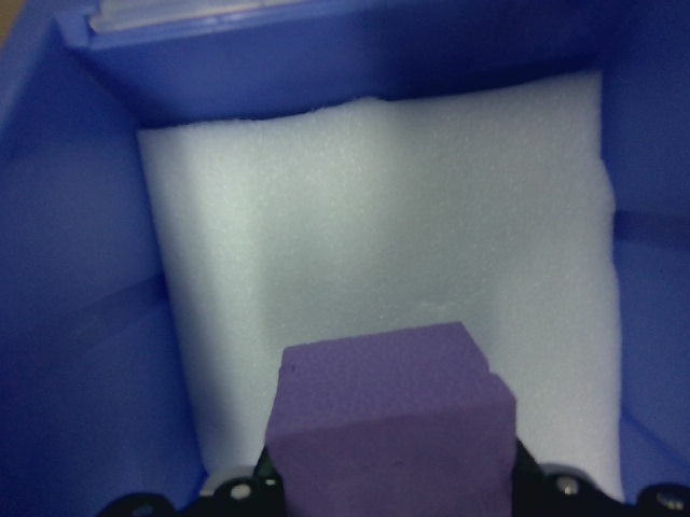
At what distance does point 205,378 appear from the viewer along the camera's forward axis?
0.20 meters

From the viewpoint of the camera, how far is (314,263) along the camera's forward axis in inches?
7.39

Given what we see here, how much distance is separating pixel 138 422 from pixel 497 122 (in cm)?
16.3

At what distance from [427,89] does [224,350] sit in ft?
0.41

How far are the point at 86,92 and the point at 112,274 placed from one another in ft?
0.19

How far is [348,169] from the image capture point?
0.18 meters

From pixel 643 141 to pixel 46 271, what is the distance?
186 mm

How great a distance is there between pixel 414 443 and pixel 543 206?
0.371ft

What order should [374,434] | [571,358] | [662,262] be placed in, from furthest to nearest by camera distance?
[571,358] > [662,262] > [374,434]

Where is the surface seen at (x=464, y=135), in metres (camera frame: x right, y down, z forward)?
(0.042, -0.045, 0.182)

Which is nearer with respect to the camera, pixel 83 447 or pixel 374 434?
pixel 374 434

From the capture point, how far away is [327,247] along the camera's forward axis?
18.7 centimetres

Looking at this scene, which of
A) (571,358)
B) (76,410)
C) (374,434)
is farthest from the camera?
(571,358)

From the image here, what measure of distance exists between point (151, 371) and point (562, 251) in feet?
0.51

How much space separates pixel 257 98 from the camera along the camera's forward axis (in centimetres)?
17.7

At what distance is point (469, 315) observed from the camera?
191 millimetres

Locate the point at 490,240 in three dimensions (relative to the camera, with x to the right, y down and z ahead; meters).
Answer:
(0.053, -0.007, 0.187)

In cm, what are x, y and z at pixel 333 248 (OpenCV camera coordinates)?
(-0.6, -0.4, 18.7)

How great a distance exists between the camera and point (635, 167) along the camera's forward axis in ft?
0.56

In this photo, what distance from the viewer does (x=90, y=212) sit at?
0.15 metres

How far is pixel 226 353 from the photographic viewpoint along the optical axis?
0.19m

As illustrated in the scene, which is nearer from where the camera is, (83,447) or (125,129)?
(83,447)

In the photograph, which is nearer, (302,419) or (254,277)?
(302,419)
